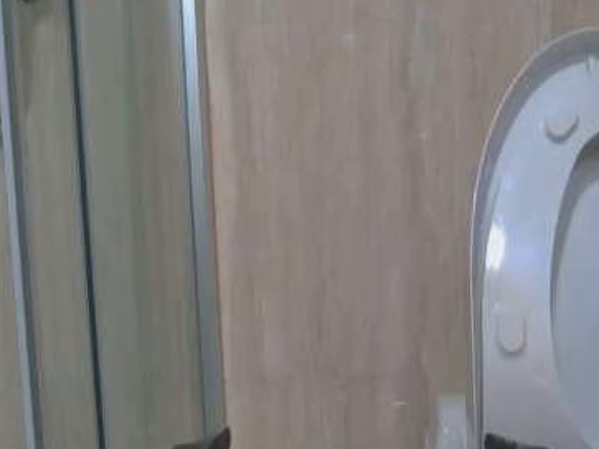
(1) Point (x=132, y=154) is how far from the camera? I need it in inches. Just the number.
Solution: 30.1
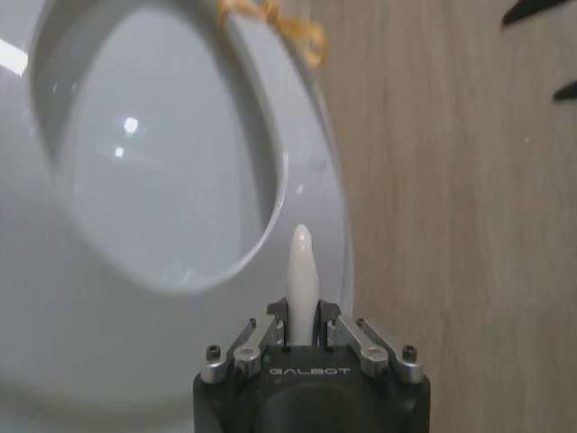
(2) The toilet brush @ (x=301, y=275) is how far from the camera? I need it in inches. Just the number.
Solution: 7.4
